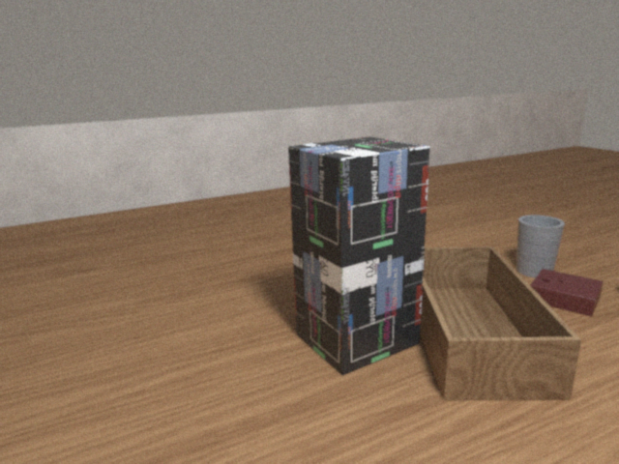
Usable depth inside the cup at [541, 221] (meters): 0.066m
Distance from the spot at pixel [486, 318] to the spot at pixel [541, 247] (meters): 0.148m
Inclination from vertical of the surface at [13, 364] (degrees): 90°
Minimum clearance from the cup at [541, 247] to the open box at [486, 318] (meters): 0.067m
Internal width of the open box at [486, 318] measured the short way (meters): 0.092m
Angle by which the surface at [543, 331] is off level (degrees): 90°
